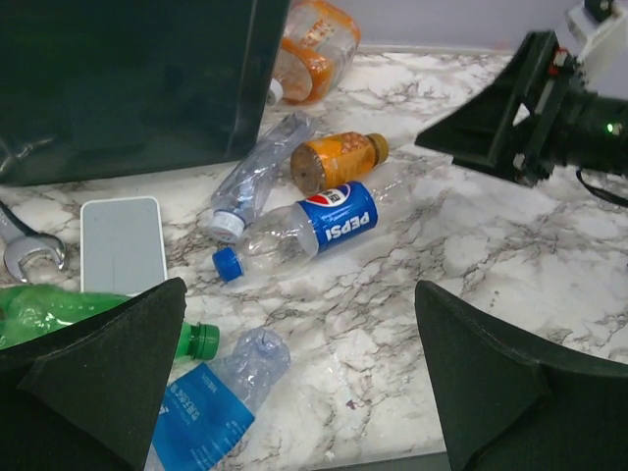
Operator: How far back from the lens is pixel (152, 389)?
Robot: 11.9 centimeters
Operator: How far from the camera would you say pixel (141, 80) is?
Robot: 30.0 centimeters
Operator: Is pixel (586, 369) less than 3.3 centimeters out from the lens? (Y/N)
Robot: N
Operator: I need to know: is pixel (492, 379) nearer the camera than pixel (394, 70) is? (Y/N)
Robot: Y
Operator: Estimate how far pixel (394, 70) lies from pixel (586, 369) in the physical scene.
Robot: 63.5 centimeters
Operator: So how far away from us is pixel (249, 301) in this picture?
Robot: 37.5 centimeters
Operator: What's the depth to pixel (161, 221)?
Robot: 39.2 centimeters
